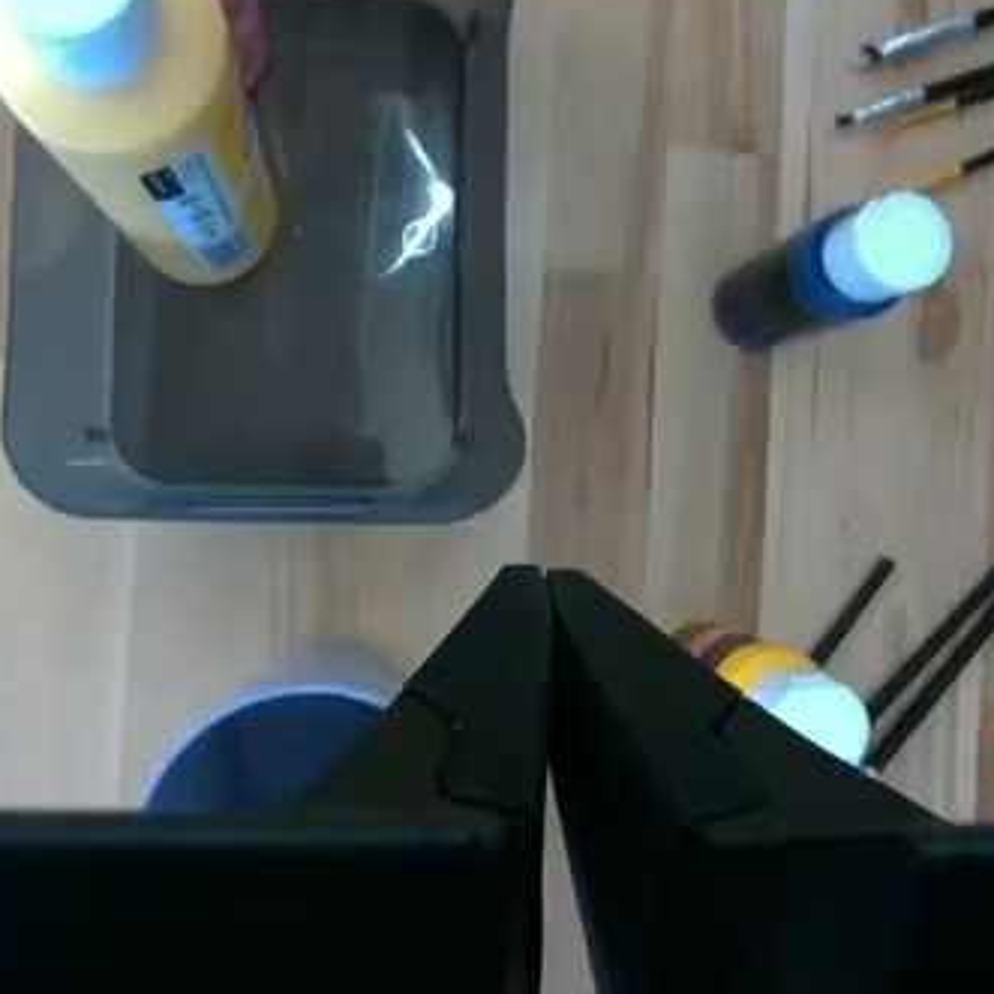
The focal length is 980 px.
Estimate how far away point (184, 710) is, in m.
0.331
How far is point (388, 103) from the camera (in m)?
0.348
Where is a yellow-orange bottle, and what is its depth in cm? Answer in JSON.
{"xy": [106, 34], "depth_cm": 18.1}
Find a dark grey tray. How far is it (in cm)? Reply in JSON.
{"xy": [286, 394], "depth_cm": 34.0}
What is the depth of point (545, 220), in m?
0.354
